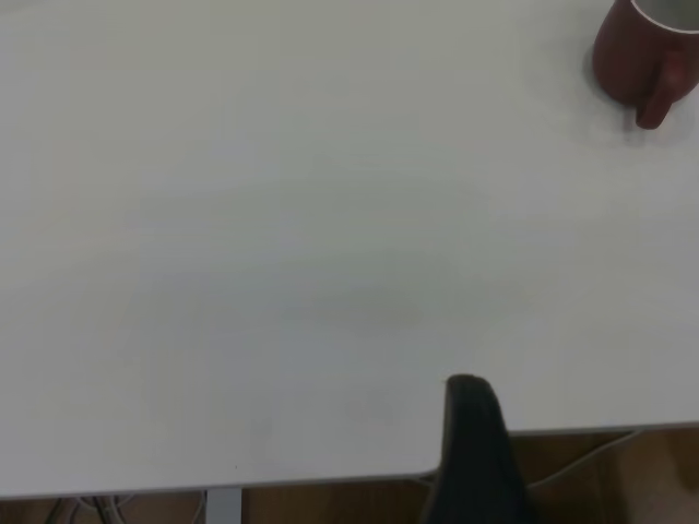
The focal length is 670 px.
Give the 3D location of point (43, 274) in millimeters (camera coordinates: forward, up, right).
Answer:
(515, -3, -239)

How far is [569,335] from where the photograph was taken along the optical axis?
1.614 feet

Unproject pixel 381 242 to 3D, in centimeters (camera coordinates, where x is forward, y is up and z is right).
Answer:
(52.5, 2.1, 1.9)

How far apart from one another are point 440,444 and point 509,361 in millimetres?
398

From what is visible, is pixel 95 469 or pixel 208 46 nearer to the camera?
pixel 95 469

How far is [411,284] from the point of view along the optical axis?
0.510 metres

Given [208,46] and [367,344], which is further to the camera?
[208,46]

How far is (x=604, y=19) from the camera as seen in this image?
56.8 cm

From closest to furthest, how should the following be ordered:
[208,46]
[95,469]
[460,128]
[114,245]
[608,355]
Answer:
1. [95,469]
2. [608,355]
3. [114,245]
4. [460,128]
5. [208,46]

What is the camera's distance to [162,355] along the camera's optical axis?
0.487 metres

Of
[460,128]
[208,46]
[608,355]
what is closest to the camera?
[608,355]

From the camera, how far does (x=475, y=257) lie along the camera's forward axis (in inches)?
20.45

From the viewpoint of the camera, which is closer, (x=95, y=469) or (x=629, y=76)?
(x=95, y=469)

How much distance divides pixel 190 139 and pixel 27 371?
224 mm

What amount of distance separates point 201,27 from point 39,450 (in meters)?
0.390

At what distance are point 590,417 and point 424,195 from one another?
0.209 metres

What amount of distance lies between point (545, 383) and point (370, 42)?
34.3cm

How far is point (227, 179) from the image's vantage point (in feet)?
1.806

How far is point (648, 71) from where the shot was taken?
0.534m

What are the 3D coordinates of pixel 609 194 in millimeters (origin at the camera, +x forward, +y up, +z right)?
(543, 61, 204)

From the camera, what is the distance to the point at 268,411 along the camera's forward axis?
46.9 cm

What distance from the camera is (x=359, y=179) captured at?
55.1 centimetres

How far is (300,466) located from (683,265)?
1.061ft
